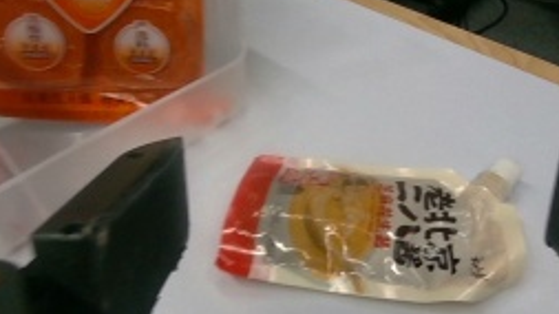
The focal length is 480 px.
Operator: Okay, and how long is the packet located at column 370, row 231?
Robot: about 16.2 centimetres
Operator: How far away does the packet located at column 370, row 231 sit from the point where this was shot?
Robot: about 26.0 centimetres
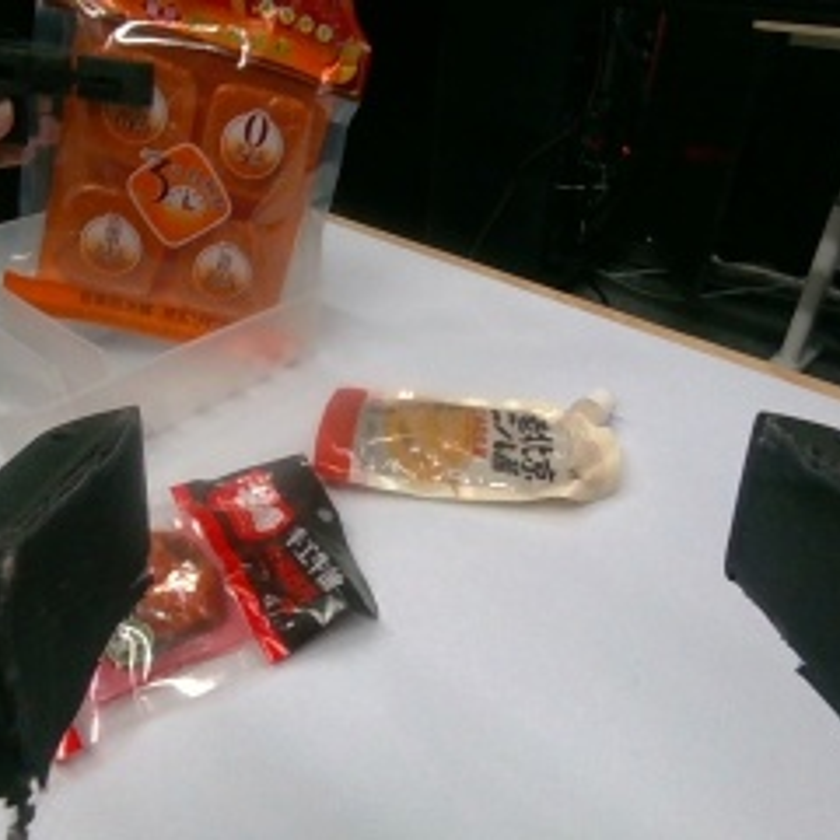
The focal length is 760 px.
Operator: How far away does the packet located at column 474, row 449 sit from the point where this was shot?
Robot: about 40.5 centimetres
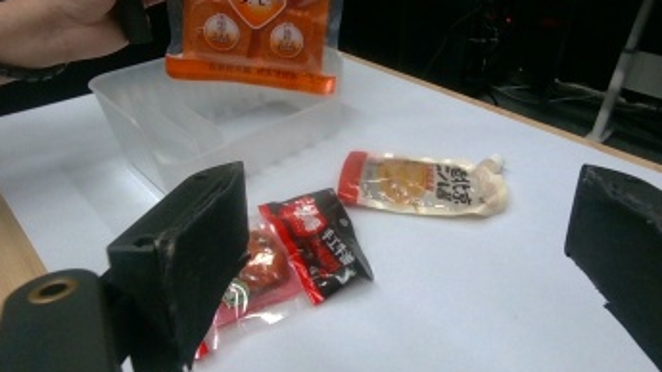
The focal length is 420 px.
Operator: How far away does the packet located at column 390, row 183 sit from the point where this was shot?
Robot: about 40.1 centimetres
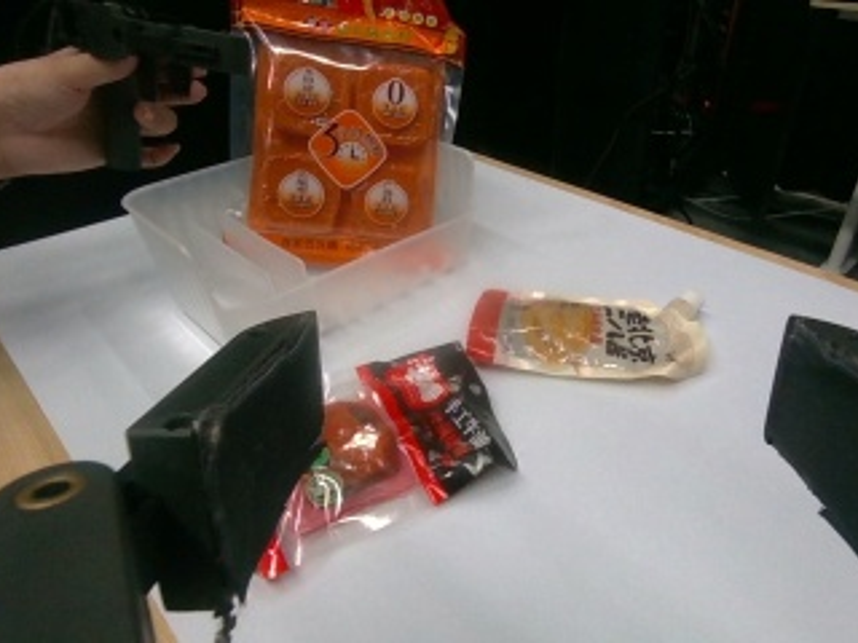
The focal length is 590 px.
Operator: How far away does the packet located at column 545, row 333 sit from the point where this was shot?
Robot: about 39.8 centimetres
